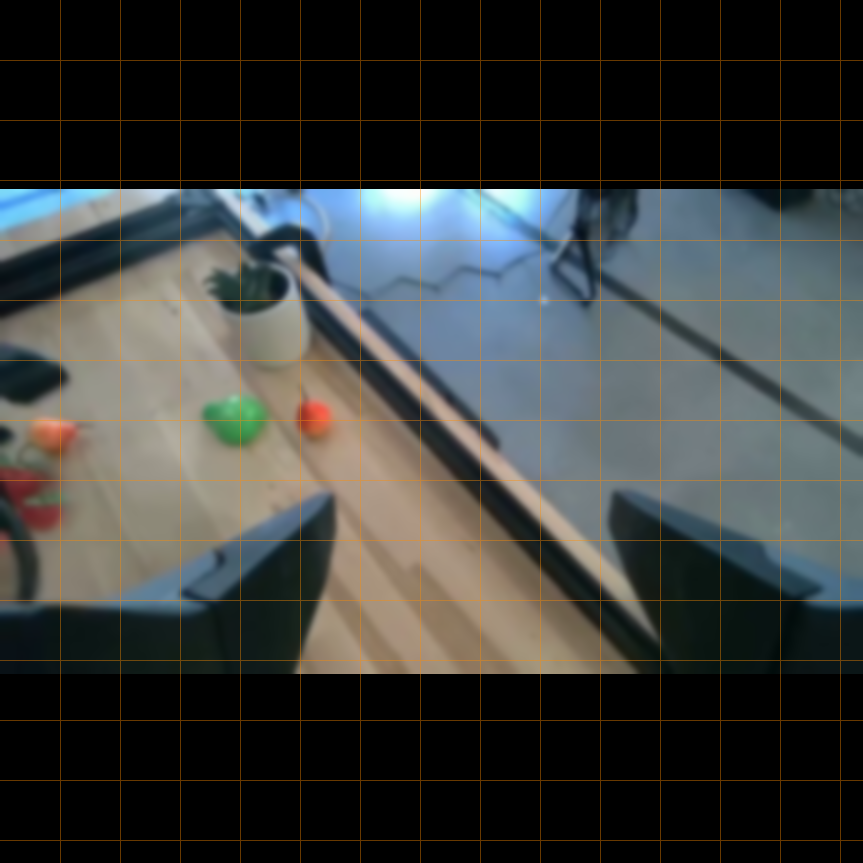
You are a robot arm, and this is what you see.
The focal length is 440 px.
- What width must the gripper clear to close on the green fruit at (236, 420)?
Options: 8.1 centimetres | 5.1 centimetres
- 5.1 centimetres
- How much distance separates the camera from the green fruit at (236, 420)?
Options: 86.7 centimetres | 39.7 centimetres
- 39.7 centimetres
